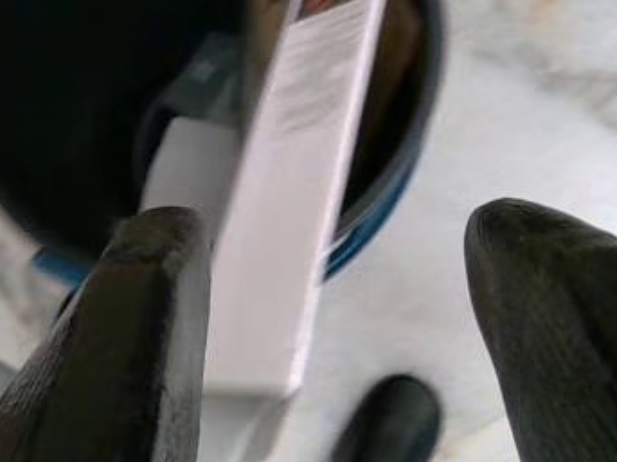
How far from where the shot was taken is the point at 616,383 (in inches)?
2.58

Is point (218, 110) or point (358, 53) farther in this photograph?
point (218, 110)

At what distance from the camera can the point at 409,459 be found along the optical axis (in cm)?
60.5

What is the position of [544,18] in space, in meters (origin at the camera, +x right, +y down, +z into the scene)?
(0.214, -0.194, 0.666)

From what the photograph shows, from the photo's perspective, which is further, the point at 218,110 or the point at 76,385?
the point at 218,110

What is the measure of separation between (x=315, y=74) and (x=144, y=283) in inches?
10.93

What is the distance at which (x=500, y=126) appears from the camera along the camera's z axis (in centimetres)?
65.6

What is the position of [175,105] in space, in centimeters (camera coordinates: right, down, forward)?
(-12.4, -11.7, 65.8)

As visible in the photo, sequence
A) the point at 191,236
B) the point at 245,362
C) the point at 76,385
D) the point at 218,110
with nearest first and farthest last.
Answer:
the point at 76,385 → the point at 191,236 → the point at 245,362 → the point at 218,110

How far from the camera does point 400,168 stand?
37.7 centimetres

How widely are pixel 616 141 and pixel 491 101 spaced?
0.110 meters

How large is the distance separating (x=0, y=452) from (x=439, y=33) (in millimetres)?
366

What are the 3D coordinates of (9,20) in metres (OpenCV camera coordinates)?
(-0.187, -0.131, 0.430)

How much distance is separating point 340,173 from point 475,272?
202mm

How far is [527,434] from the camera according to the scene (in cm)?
8.8

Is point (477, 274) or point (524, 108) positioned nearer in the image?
point (477, 274)

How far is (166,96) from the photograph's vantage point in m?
0.659

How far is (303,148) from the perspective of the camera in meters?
0.317

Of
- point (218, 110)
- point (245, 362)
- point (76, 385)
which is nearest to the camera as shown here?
point (76, 385)

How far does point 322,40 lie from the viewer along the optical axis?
34.4 centimetres

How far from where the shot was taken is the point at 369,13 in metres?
0.336

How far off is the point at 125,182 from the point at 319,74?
12.73 inches

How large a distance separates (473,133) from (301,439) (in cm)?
30.7
